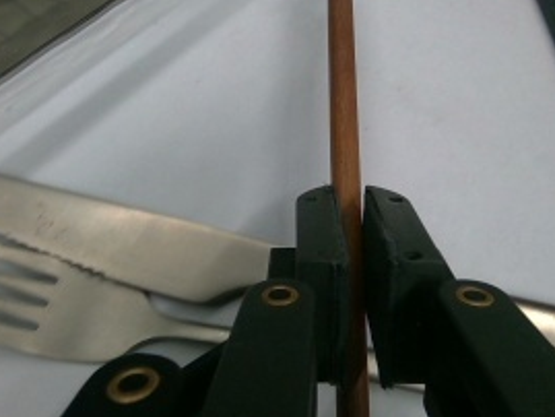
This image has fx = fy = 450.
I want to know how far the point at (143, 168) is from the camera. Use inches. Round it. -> 5 in, roughly.
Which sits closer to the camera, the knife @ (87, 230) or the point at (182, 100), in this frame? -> Looks like the knife @ (87, 230).
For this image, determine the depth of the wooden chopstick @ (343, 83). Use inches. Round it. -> It's about 5 in away.
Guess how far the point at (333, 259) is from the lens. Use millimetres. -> It's 78 mm away.
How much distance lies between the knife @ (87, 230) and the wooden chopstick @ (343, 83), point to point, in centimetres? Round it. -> roughly 8 cm
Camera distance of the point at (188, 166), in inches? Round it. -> Looks like 6 in.
